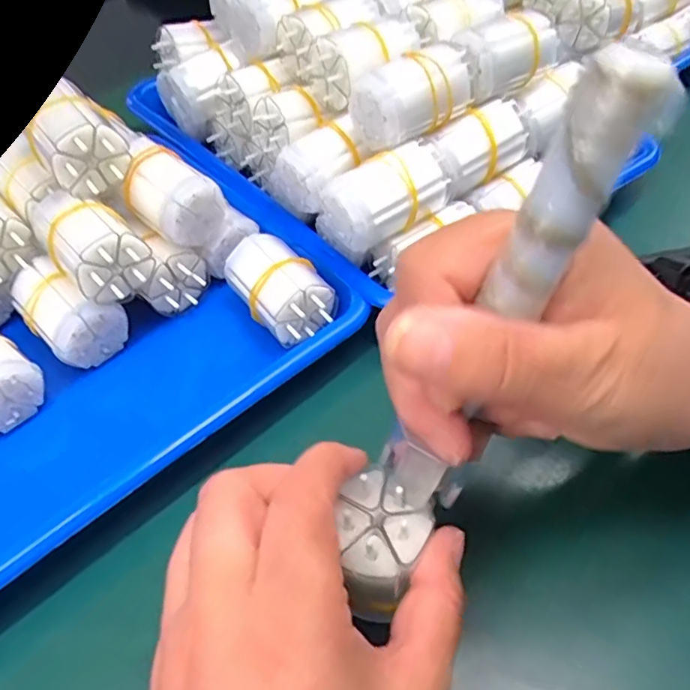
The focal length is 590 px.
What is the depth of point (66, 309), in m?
0.292
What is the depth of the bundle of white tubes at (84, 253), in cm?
29.7
